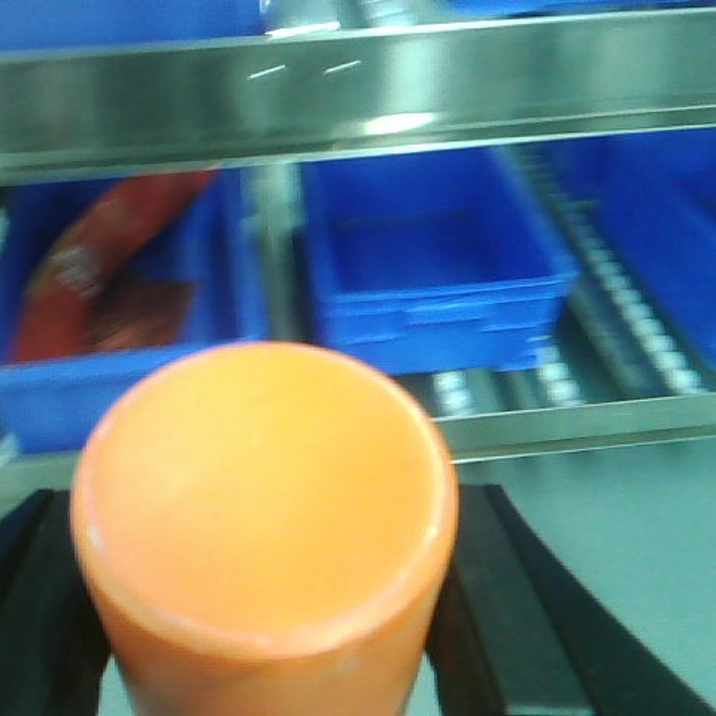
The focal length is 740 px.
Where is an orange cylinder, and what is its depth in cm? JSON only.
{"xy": [266, 492], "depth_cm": 9.6}
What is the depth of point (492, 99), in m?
0.607
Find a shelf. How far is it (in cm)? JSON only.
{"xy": [242, 90], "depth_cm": 57.8}
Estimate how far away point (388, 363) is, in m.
1.083
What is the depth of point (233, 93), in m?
0.579
